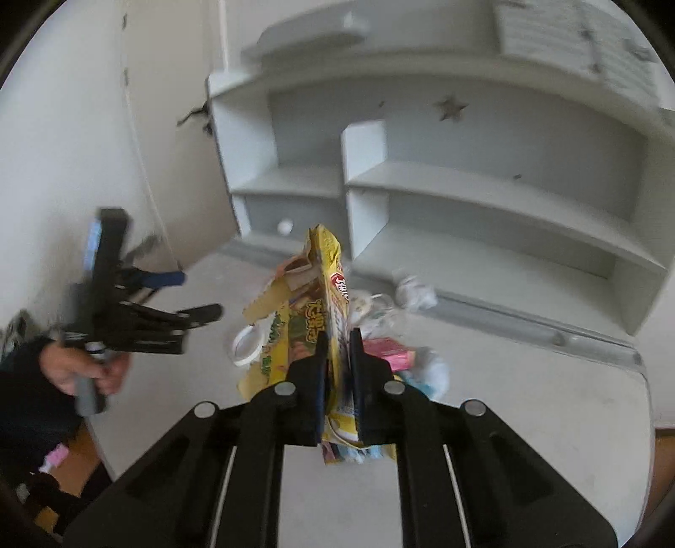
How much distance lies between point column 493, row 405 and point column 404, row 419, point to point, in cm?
Straight line: 20.0 cm.
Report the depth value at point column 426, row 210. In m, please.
0.437 m.
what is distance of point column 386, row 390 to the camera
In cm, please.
The camera is 7.4 cm from point column 386, row 390.
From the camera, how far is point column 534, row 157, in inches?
Its depth is about 11.1 in.
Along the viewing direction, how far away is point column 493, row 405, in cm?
About 19.1 cm from the camera.
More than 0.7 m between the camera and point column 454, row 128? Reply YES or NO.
NO
